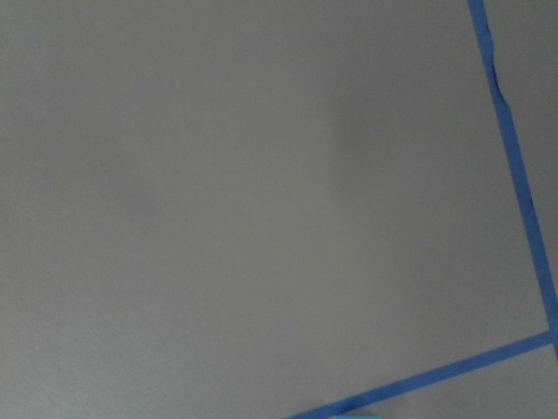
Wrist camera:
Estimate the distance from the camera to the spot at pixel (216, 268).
Roughly 26.3 cm.
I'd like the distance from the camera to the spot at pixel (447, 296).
Roughly 27.3 cm.
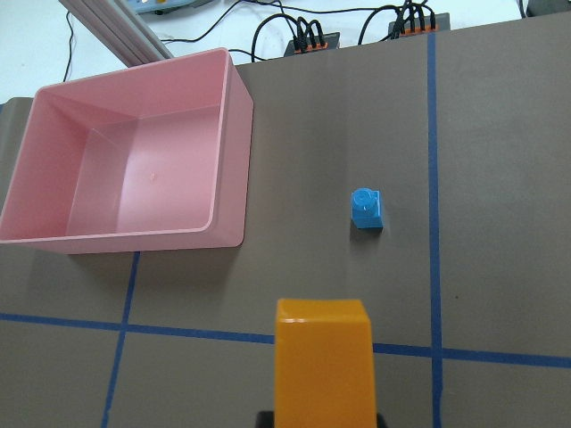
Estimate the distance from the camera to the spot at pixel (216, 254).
Roughly 53.9 cm.
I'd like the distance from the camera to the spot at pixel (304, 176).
Roughly 53.5 cm.
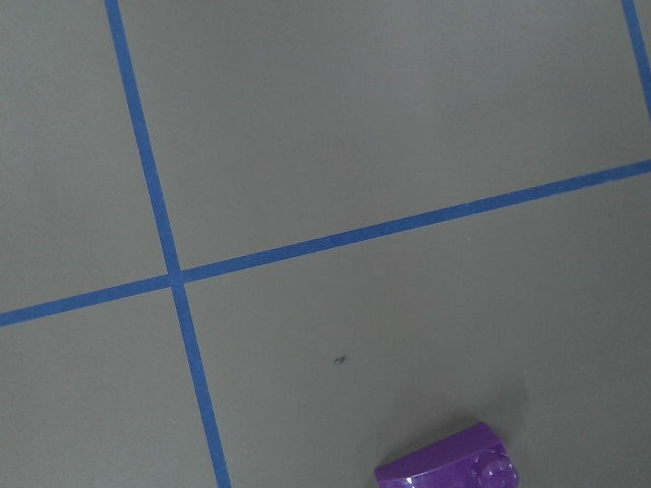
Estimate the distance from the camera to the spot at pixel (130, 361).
Roughly 36.1 cm.
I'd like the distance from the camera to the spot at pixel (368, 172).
Roughly 36.8 cm.
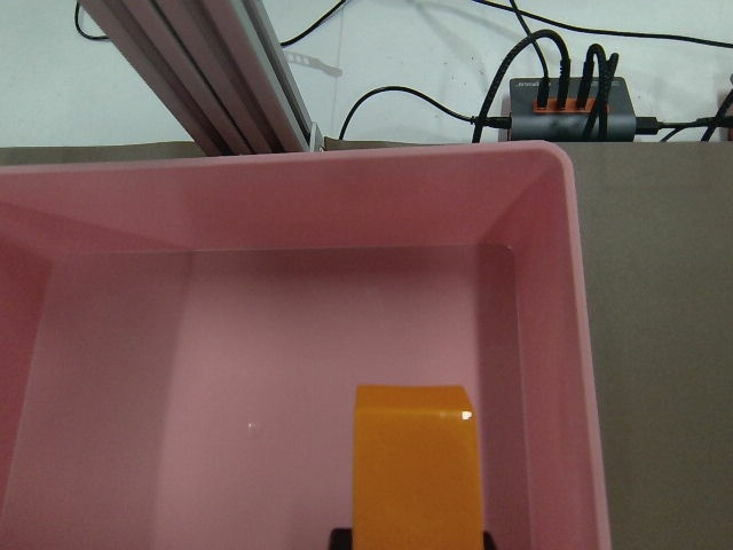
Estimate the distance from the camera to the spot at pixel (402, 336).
Roughly 30.8 cm.
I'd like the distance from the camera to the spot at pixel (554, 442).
Roughly 22.9 cm.
